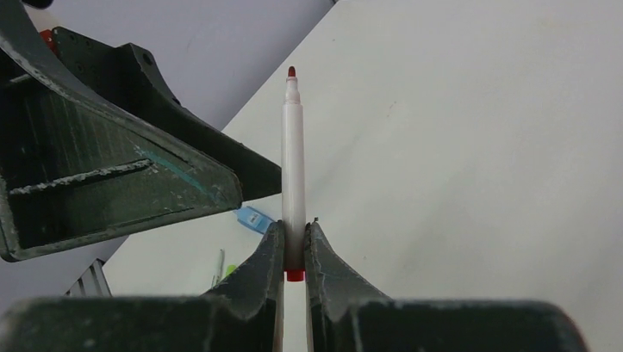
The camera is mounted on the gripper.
[request] Tell me if the spot at (x=115, y=134) is beyond 180 mm from the camera.
[reply] No.
[request] Tell me if the spot at (x=515, y=242) is beyond 540 mm from the camera.
[reply] No.
[request] Tell me if the spot at (x=589, y=299) is beyond 500 mm from the camera.
[reply] No.
